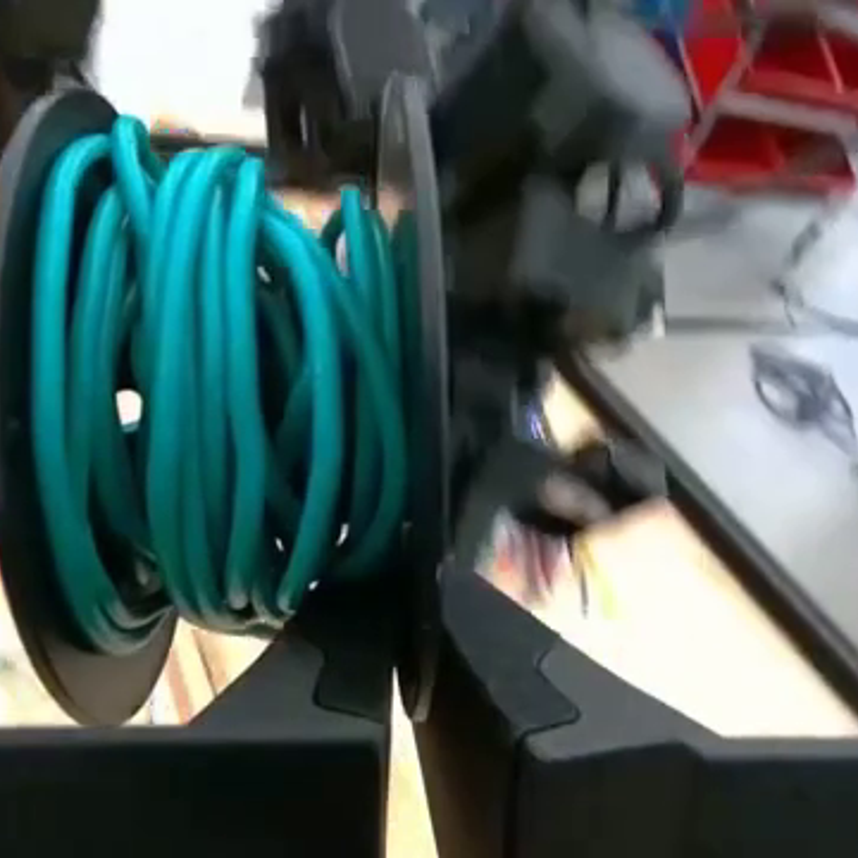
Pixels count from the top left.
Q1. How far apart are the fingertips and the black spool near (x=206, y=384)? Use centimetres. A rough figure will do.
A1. 4

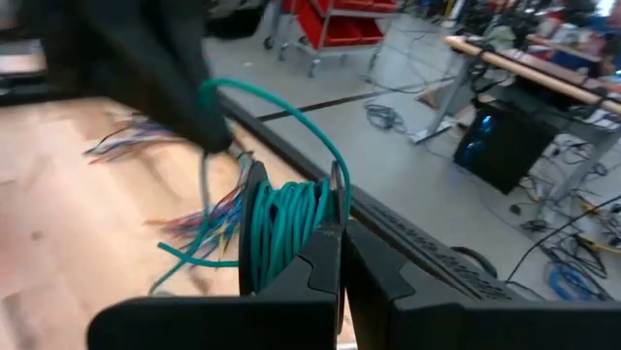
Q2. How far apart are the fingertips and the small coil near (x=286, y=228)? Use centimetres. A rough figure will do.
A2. 2

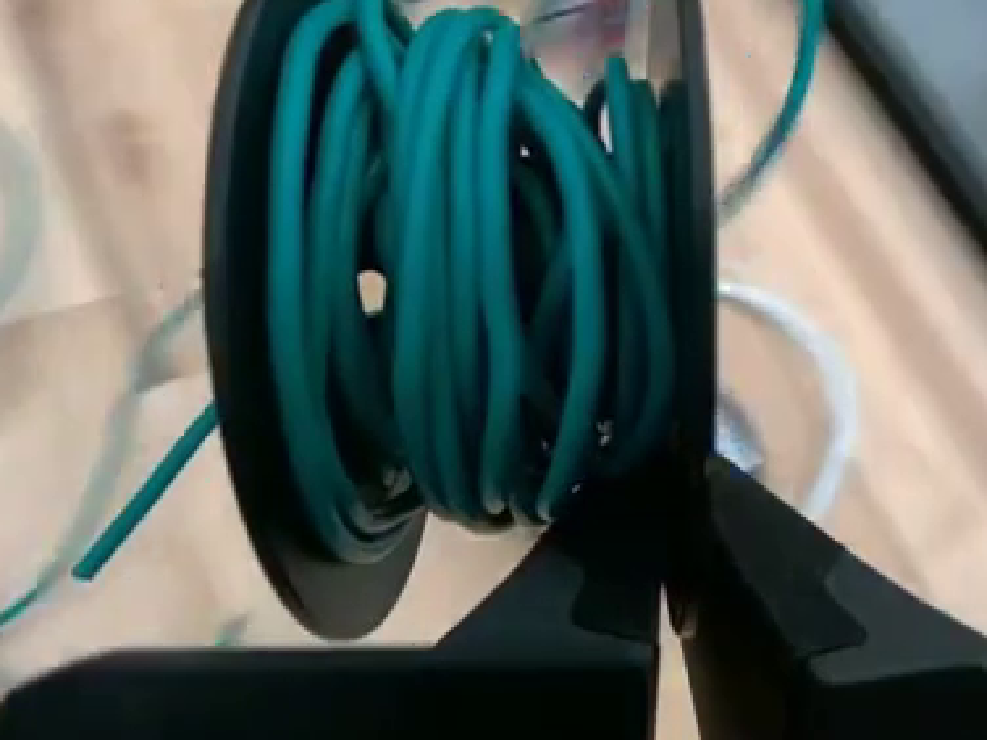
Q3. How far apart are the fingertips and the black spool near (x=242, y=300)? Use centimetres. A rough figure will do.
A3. 6

